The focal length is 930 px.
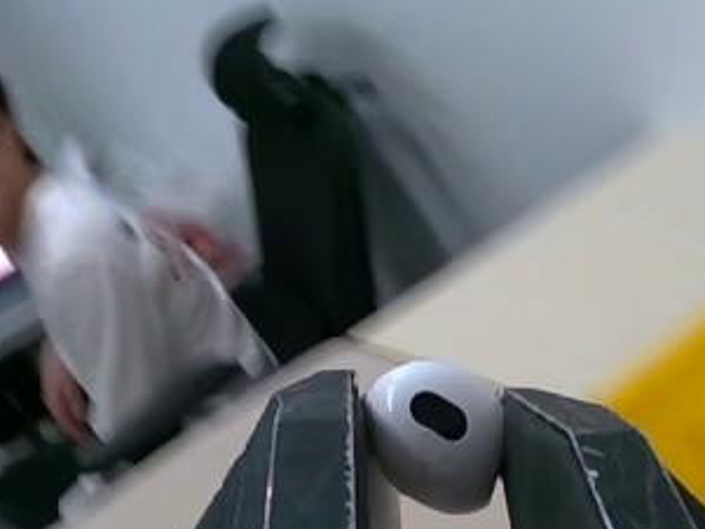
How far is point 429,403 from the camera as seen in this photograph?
0.096 m

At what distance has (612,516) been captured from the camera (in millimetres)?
66

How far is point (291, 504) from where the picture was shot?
67mm

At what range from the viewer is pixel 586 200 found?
860mm

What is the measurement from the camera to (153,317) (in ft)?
3.923

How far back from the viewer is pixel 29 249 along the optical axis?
3.905 feet

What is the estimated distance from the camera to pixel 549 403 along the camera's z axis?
0.089 metres
